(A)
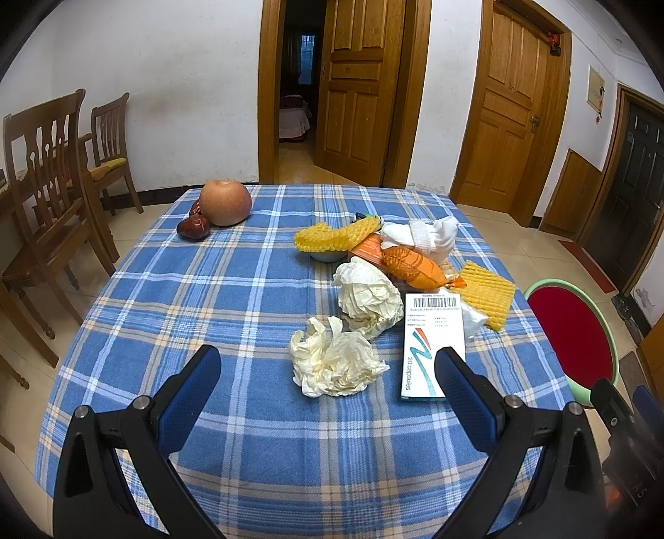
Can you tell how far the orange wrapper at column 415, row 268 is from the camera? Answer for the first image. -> 20.5 cm
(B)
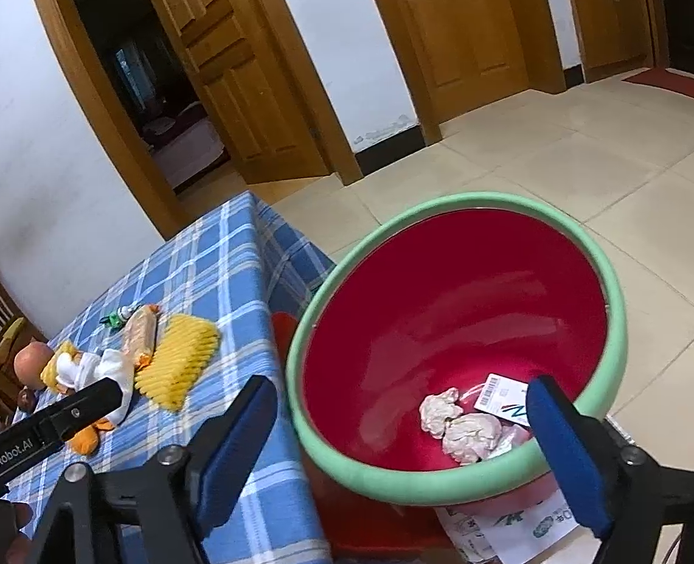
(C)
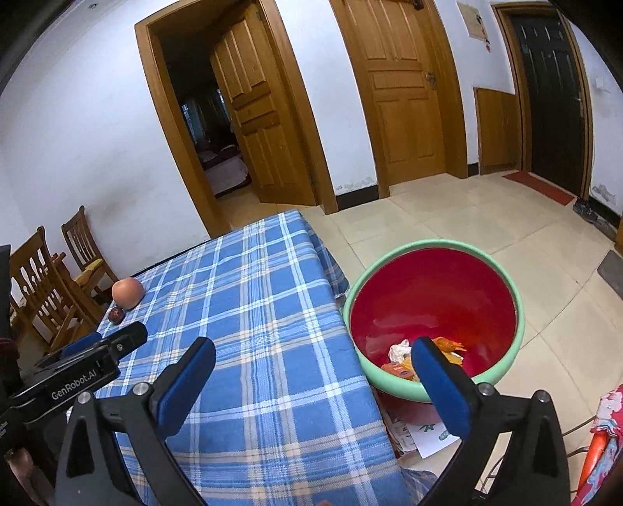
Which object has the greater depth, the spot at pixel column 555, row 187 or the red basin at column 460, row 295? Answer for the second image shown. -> The spot at pixel column 555, row 187
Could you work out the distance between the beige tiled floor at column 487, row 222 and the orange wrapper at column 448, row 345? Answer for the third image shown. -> 127.9 cm
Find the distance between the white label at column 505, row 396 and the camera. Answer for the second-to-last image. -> 39.9 cm
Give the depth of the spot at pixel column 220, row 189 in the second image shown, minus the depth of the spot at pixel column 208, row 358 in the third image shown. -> 260.1 cm
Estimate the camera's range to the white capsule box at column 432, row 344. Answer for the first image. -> 18.0 cm
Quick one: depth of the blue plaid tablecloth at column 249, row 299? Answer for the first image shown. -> 24.6 cm
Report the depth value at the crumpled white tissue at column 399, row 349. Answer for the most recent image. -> 42.6 cm
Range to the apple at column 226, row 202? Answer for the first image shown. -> 31.4 cm
